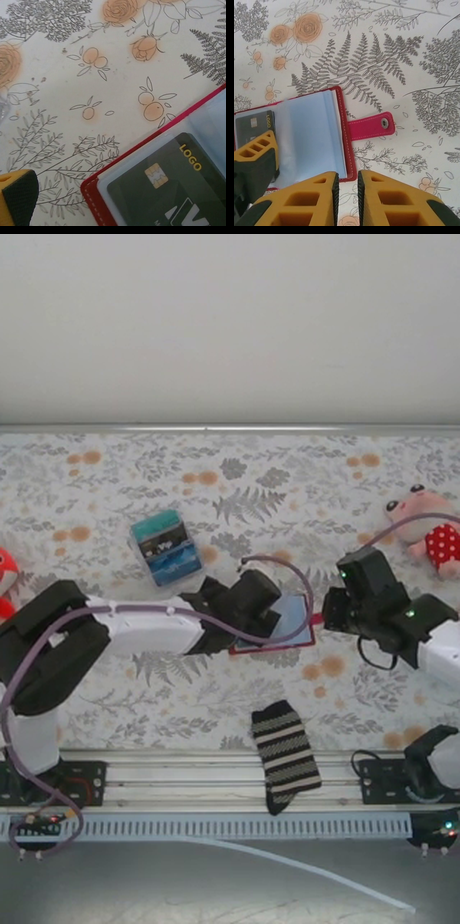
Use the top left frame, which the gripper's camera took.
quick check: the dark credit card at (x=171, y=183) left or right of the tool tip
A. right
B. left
A. right

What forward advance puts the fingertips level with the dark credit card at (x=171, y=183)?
8 millimetres

